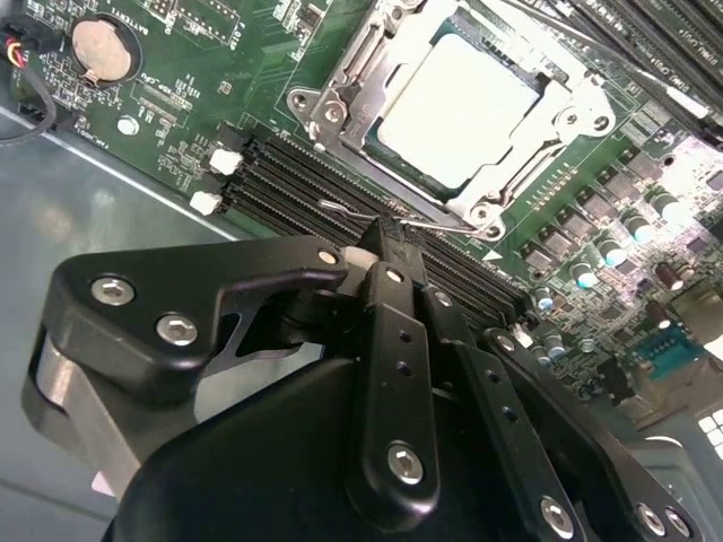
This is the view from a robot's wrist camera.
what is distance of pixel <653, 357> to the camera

215 mm

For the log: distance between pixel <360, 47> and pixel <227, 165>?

62 mm

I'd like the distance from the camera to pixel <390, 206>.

186 mm

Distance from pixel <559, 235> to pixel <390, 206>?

69 mm

